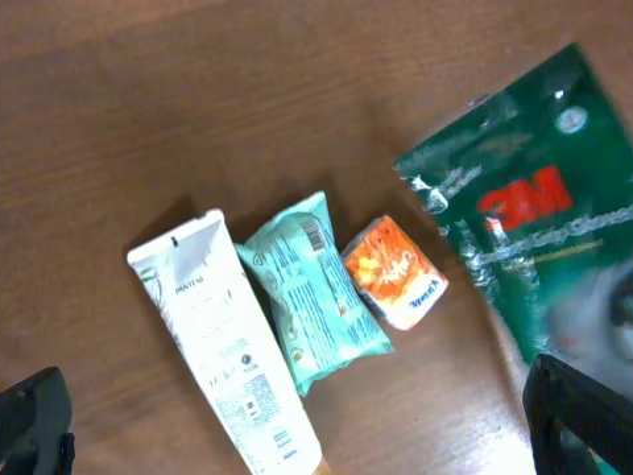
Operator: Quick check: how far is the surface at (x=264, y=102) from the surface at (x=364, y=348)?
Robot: roughly 7.8 in
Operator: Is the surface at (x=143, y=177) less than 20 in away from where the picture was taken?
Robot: yes
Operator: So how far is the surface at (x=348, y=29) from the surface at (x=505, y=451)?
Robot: roughly 14.7 in
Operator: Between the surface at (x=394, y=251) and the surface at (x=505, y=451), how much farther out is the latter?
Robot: roughly 2.5 in
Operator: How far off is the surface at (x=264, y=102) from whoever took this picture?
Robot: roughly 13.0 in
